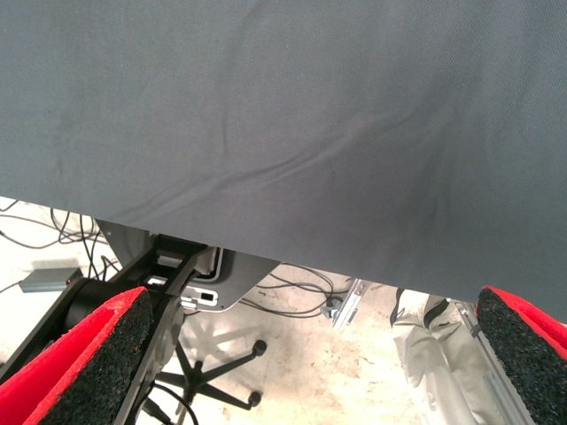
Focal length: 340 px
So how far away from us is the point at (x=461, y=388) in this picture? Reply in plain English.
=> The camera is 1051 millimeters from the point at (x=461, y=388).
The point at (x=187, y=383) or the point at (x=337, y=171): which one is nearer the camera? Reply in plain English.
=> The point at (x=337, y=171) is closer to the camera.
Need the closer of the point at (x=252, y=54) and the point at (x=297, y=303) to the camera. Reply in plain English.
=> the point at (x=252, y=54)
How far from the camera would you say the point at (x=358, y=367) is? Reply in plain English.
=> 1566 millimeters from the camera.
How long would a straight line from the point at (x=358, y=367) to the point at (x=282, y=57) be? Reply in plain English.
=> It's about 1604 millimeters.
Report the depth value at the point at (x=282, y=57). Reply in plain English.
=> 208 millimeters, roughly.
